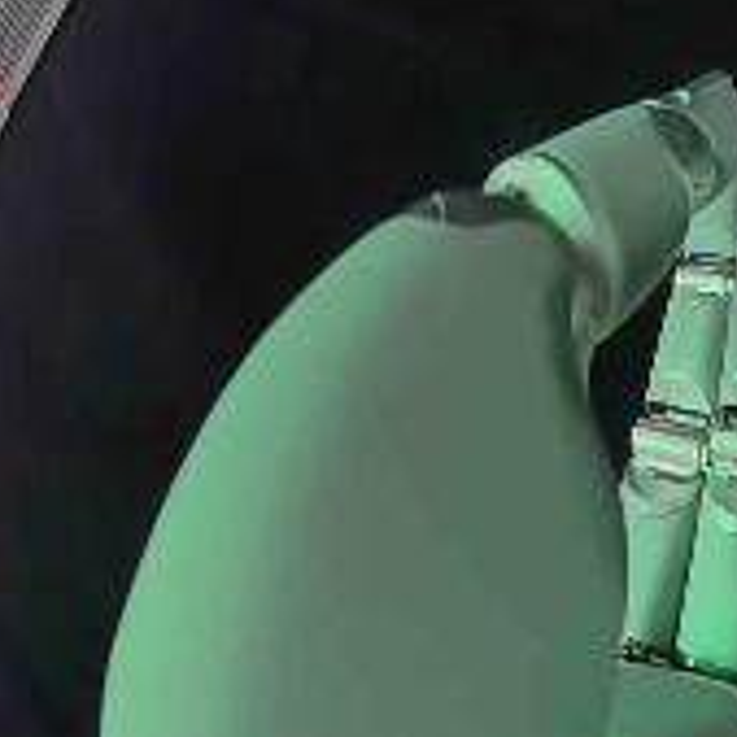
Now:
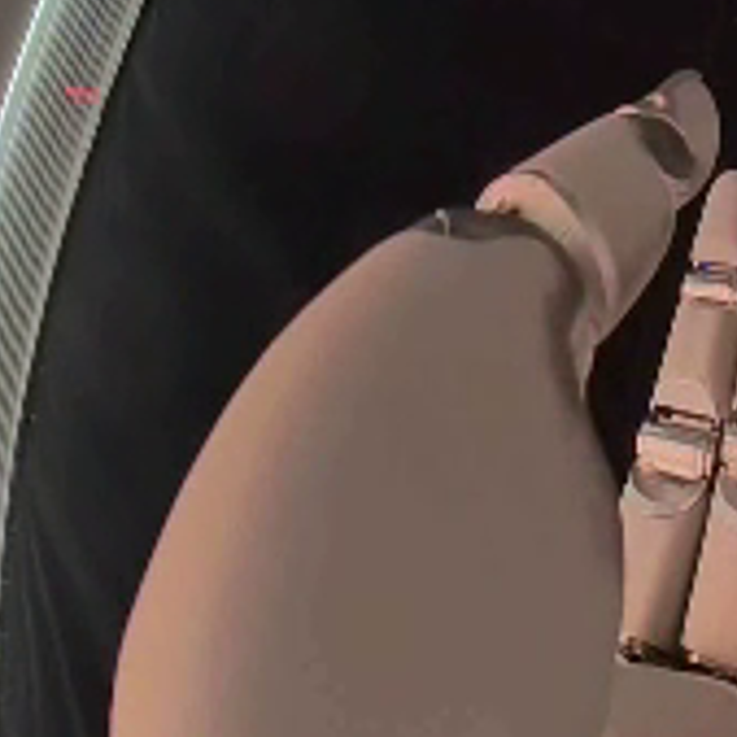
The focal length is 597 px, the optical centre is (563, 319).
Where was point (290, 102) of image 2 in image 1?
[206, 129]
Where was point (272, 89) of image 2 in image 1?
[190, 113]
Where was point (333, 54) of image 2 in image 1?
[254, 89]
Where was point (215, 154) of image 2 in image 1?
[125, 168]
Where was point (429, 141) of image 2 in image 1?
[340, 187]
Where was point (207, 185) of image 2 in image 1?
[113, 197]
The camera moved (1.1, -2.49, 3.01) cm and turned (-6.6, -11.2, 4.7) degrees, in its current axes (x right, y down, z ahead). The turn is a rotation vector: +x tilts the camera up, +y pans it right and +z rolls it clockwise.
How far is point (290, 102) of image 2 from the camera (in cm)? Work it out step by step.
Match in image 1: (206, 129)
Lens distortion: too large to triangulate
Depth ≈ 80.4 cm
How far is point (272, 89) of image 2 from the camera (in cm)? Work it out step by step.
Match in image 1: (190, 113)
Lens distortion: too large to triangulate
Depth ≈ 82.9 cm
